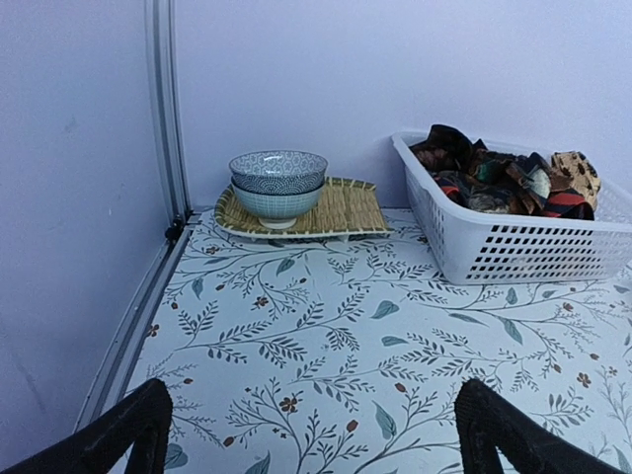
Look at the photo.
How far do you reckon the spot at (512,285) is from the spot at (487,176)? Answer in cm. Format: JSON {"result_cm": 13.5}
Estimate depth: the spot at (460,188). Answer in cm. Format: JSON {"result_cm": 36.7}
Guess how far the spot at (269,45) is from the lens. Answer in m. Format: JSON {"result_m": 0.396}
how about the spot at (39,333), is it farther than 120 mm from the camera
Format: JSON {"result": true}
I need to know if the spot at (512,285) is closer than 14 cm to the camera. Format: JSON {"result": false}
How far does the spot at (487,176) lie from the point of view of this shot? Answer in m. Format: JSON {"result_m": 0.370}
